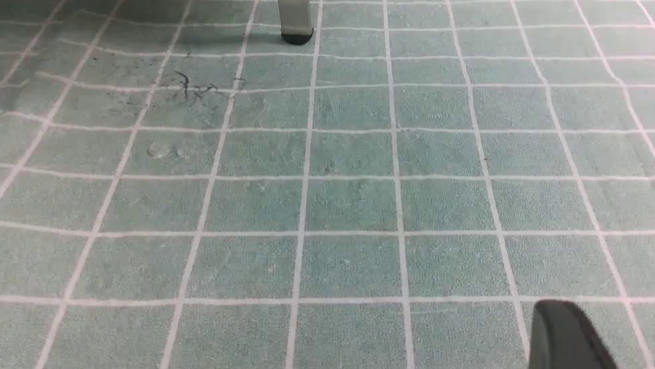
What's the range from the camera to the point at (121, 348)? Give it in centimetres. Digits only.
24.3
How far into the scene is the point at (177, 367), counting from the camera? Give it in centimetres. Digits only.
23.5
How far from the camera would you say the point at (573, 288) is? Give it in centimetres. Digits only.
25.1
If I'm looking through this camera, how far away is the point at (650, 295)? Give it in centimetres. Digits only.
24.6
Distance from the point at (573, 288) to the point at (650, 295)? Give it in centimetres. Digits only.
3.1
Find the real distance, not the image one, between the point at (168, 169) and the point at (177, 367). Give it in centimetres. Digits only.
11.5
